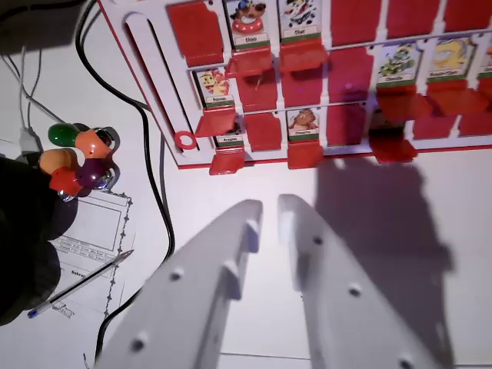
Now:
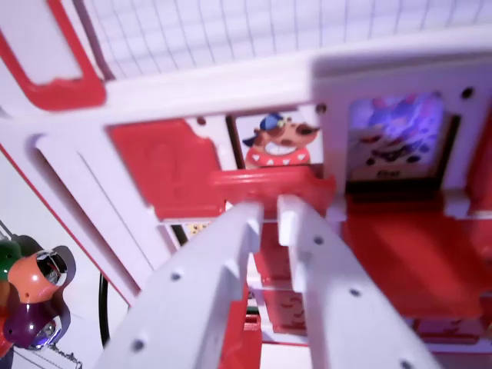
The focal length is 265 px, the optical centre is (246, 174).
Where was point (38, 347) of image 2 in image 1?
[99, 187]
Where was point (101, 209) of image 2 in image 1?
[156, 63]
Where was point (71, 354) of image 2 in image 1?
[123, 193]
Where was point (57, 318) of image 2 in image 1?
[111, 169]
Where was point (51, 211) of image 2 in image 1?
[128, 65]
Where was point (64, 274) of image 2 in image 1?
[113, 143]
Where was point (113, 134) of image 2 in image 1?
[169, 10]
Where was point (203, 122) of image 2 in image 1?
[211, 3]
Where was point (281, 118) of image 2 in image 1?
[248, 2]
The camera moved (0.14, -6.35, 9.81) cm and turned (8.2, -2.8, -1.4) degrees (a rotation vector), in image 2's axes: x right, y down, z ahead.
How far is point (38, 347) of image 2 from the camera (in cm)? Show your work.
Same point in image 1: (99, 187)
Lens distortion: small
Corrected for the turn = (99, 187) rotated by (-8.2, 2.8, 1.4) degrees = (113, 221)
Disparity in y = 221 − 347 = -126 px
Pixels from centre = 221 − 174 = 47 px
Depth = (focal length × move down − pixels from centre × move ahead) / disparity = (265 × (-6.35) − 47 × 9.81) / (-126) = (-1682.75 − 461.07) / (-126) = -2143.82 / (-126) = 17.0 cm
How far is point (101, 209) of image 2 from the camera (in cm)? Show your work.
Same point in image 1: (156, 63)
Lens distortion: small
Corrected for the turn = (156, 63) rotated by (-8.2, 2.8, 1.4) degrees = (176, 105)
Disparity in y = 105 − 209 = -104 px
Pixels from centre = 105 − 174 = -69 px
Depth = (focal length × move down − pixels from centre × move ahead) / disparity = (265 × (-6.35) − (-69) × 9.81) / (-104) = (-1682.75 − (-676.89)) / (-104) = -1005.86 / (-104) = 9.7 cm
